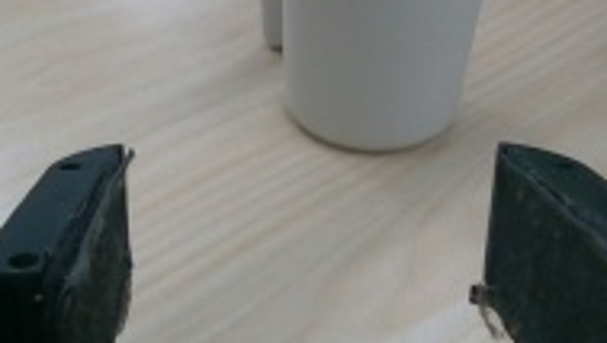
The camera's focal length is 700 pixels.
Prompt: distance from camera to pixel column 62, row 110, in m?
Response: Approximately 0.279 m.

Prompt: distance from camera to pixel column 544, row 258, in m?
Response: Approximately 0.089 m.

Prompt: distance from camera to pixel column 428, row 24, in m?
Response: Approximately 0.233 m.

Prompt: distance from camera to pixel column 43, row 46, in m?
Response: Approximately 0.321 m.

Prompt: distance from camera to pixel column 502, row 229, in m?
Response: Approximately 0.100 m.

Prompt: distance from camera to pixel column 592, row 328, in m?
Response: Approximately 0.079 m.

